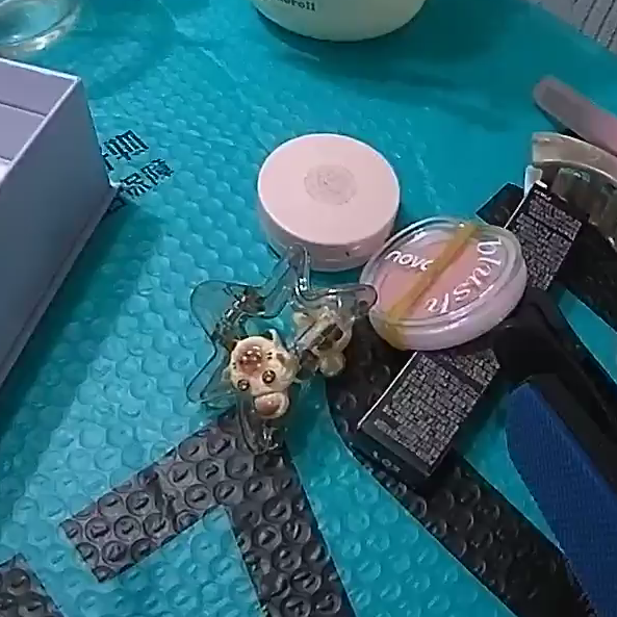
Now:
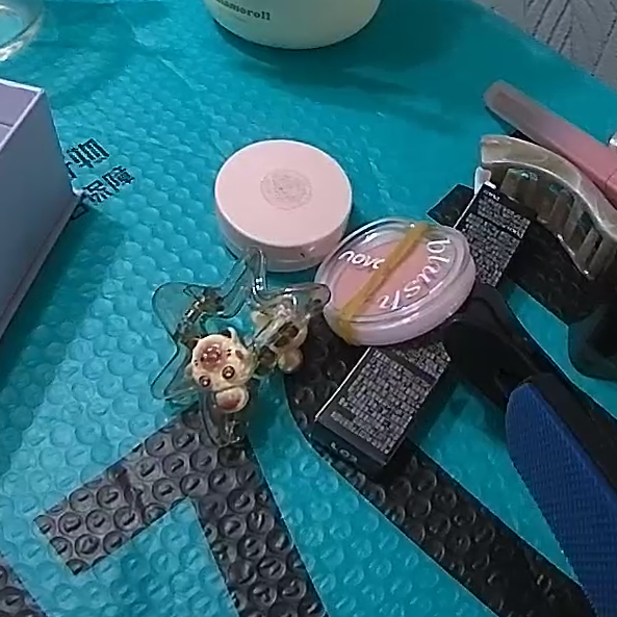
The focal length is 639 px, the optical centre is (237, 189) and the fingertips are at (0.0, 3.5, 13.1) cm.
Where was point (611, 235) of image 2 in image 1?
out of view
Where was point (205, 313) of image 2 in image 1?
[245, 313]
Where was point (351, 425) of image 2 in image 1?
[394, 433]
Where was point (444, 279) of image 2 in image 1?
[495, 282]
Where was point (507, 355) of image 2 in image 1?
[558, 362]
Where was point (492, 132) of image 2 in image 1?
[543, 130]
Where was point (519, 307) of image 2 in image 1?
[570, 312]
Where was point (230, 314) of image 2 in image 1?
[271, 315]
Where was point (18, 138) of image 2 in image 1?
[52, 127]
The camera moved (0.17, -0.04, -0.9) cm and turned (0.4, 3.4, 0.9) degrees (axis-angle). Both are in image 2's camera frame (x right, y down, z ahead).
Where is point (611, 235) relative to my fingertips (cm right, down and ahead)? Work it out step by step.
Same point in image 1: out of view, so can't triangulate
Depth by eye ≈ 20.2 cm
Right of the camera ≈ 13.5 cm
Down from the camera ≈ 1.7 cm
From the fingertips = (right, down, depth) - fingertips = (13.5, 1.7, 20.2) - (0.0, 3.5, 13.1) = (13.5, -1.8, 7.1) cm
Would closing now pinch that exact spot? no
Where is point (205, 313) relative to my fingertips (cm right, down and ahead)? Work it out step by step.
Same point in image 1: (245, 313)
Lens distortion: small
With the camera's turn undone = (245, 313) rotated by (-0.4, -3.4, -0.9) degrees = (209, 318)
Disparity in y = 318 - 313 = 5 px, too small to triangulate
Depth by eye ≈ 19.2 cm
Right of the camera = (x - centre x) * depth / focal length = (205 - 237) * 19.2 / 639 = -1.0 cm
Down from the camera = (y - centre y) * depth / focal length = (313 - 189) * 19.2 / 639 = 3.7 cm
From the fingertips = (right, down, depth) - fingertips = (-1.0, 3.7, 19.2) - (0.0, 3.5, 13.1) = (-1.0, 0.2, 6.1) cm
Would closing now pinch that exact spot? no
